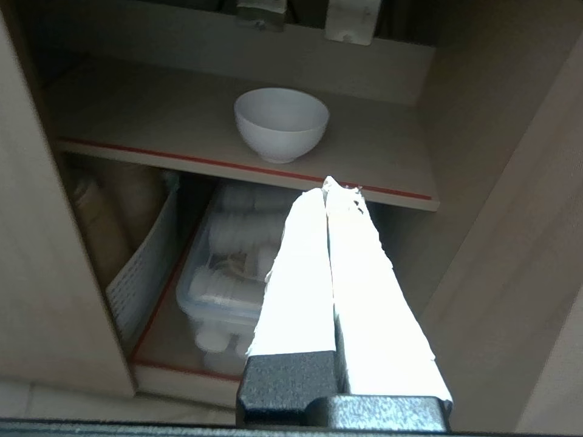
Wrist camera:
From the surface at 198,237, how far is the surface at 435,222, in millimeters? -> That's roughly 387 mm.
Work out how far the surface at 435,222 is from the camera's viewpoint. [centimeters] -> 47.4 cm or so.
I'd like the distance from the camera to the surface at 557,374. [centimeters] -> The depth is 24.9 cm.
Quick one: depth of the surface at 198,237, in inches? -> It's about 26.3 in away.
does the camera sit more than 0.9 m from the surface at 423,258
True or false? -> False
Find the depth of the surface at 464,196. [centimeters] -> The depth is 40.2 cm.
